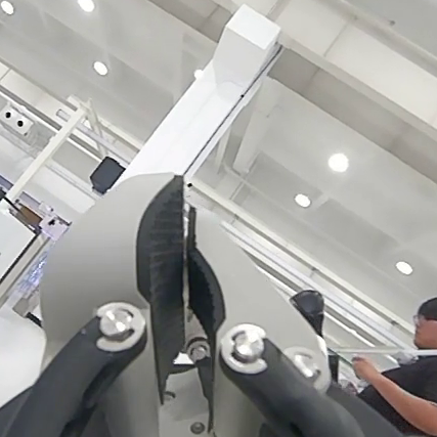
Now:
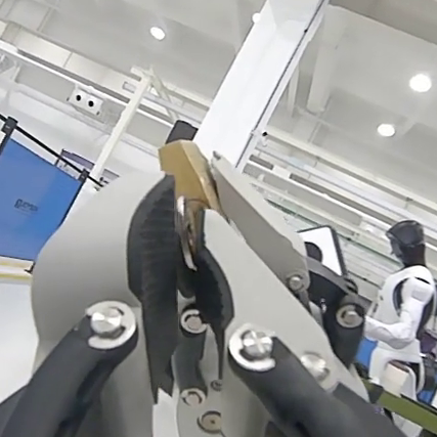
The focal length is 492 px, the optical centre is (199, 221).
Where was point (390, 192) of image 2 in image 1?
[298, 260]
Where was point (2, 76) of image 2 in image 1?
out of view
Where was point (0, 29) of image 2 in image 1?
out of view
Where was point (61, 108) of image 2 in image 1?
out of view
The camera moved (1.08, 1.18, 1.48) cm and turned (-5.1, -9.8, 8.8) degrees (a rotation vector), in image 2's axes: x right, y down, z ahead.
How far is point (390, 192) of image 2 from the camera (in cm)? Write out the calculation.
Match in image 1: (298, 260)
Lens distortion: small
With the camera's turn undone = (298, 260) rotated by (5.1, 9.8, -8.8) degrees = (391, 194)
Shift in y = 194 - 192 = 2 px, too small to triangulate
Depth by eye: about 620.4 cm
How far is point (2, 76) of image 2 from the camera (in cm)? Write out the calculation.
Match in image 1: out of view, so can't triangulate
Depth by eye: about 643.8 cm
